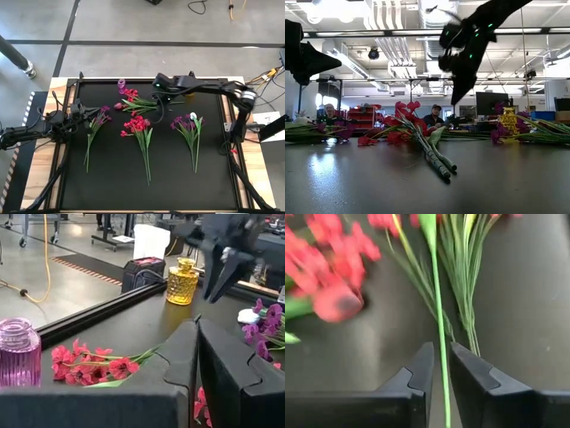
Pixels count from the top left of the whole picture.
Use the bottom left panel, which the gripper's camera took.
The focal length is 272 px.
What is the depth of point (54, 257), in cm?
352.5
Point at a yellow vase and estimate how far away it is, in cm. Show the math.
Location: (183, 284)
Endpoints: (180, 305), (184, 257)
Size in the image = √((184 − 180)² + (305 − 257)²) = 48 px
Physical size ≈ 11.1 cm
Depth = focal length × physical size / size in the image = 272 × 11.1 / 48 = 62.9 cm
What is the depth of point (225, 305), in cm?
69.0
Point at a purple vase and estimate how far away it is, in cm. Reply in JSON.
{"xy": [12, 352], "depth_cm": 27.5}
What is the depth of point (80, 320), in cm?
47.0
